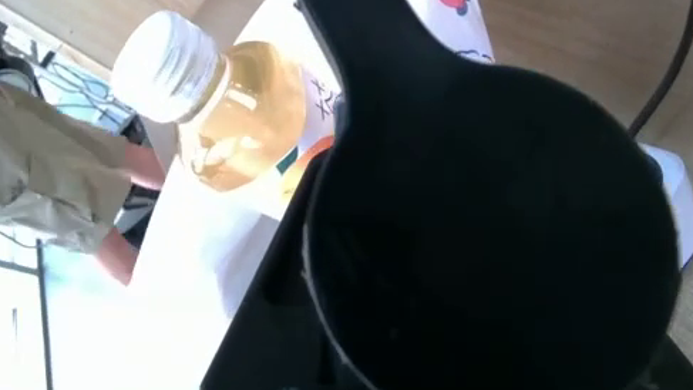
the spot at column 282, row 153 vs the spot at column 144, row 275 nearer ... spot at column 282, row 153
farther of the bottle at column 241, row 111 and the spot at column 204, row 238 ... spot at column 204, row 238
distance camera to the spot at column 619, row 20 (metres) ... 0.274
est. distance the spot at column 205, row 295 to the spot at column 282, row 153 (metres) ... 0.226
